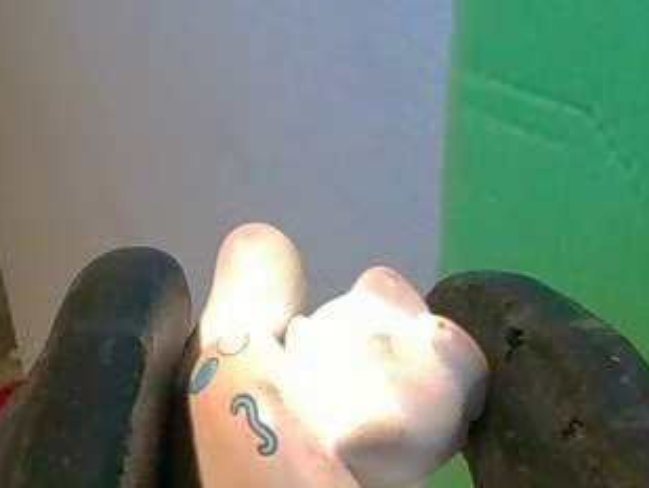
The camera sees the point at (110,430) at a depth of 0.06m.
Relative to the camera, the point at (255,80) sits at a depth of 0.30m.
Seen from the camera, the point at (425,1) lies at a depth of 0.21m.
